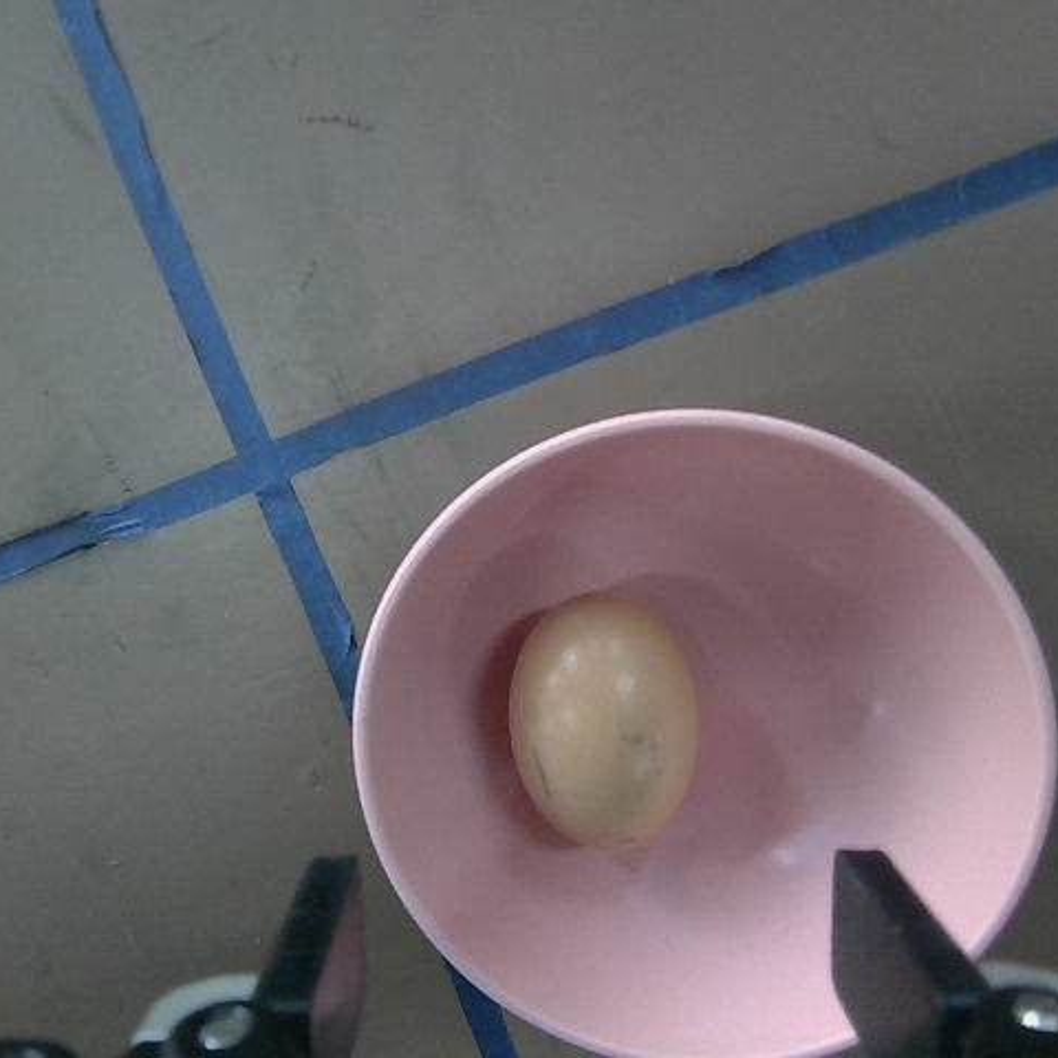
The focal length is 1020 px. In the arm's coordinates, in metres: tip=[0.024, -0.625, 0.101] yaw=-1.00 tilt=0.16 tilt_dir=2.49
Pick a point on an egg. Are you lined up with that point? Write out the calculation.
Egg: at (602, 704)
Where the gripper would land: (611, 758)
Gap right in the image ~ -0.002 m
Gap up in the image ~ 0.012 m
Image right, in the arm's axes = (cos(yaw), sin(yaw)) = (cos(-1.00), sin(-1.00)) = (0.540, -0.841)
Image up, in the arm's axes = (-sin(yaw), cos(yaw)) = (0.841, 0.540)
Move = gap right * image right + gap up * image up = -0.002 * (0.540, -0.841) + 0.012 * (0.841, 0.540) = (0.009, 0.008) m
Goal = tip + move = (0.024, -0.625) + (0.009, 0.008) = (0.033, -0.617) m
Length of the move = sqrt(0.009**2 + 0.008**2) = 0.012 m
Lined up (within 0.02 m)? 0.012 < 0.02, so yes
